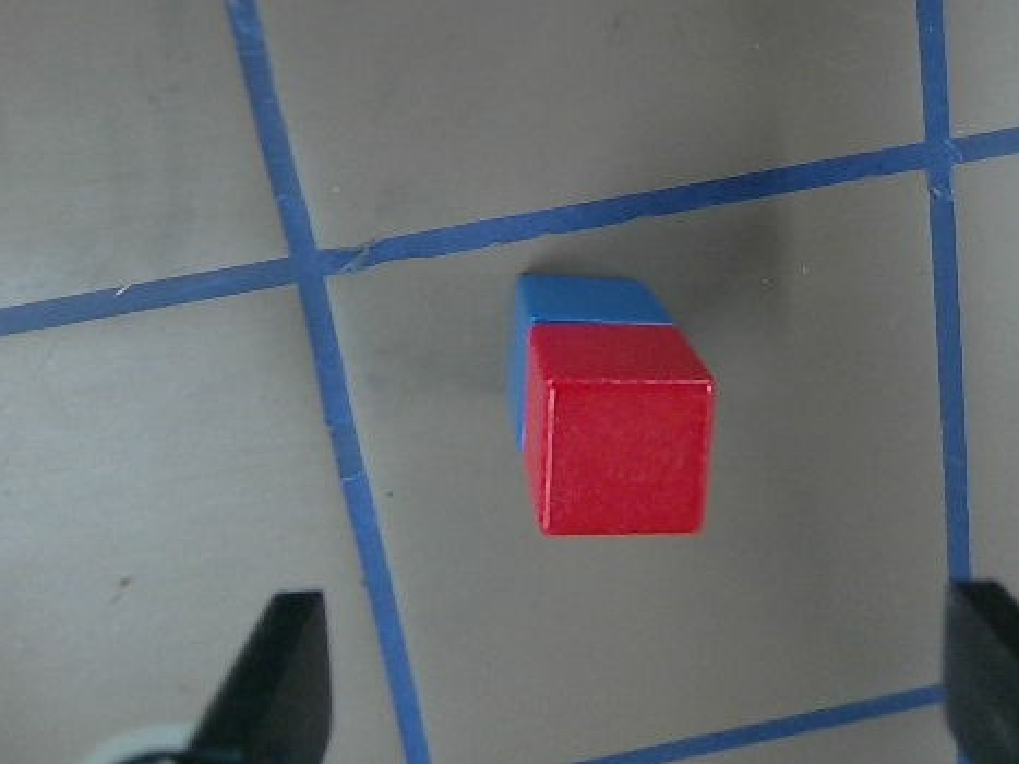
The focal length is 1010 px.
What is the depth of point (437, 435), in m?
0.384
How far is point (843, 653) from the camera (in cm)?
43.0
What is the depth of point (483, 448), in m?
0.387
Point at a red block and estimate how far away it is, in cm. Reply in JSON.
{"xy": [620, 400], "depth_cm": 28.4}
